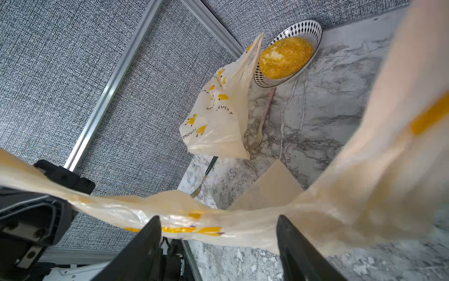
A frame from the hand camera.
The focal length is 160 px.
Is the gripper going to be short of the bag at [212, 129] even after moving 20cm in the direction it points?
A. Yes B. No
A
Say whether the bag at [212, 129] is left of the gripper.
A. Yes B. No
A
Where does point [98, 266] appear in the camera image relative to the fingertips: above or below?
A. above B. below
B
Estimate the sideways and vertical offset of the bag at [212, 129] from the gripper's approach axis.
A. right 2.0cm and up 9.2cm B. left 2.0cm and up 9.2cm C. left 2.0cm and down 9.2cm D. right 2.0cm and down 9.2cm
C
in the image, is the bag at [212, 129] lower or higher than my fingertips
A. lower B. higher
B
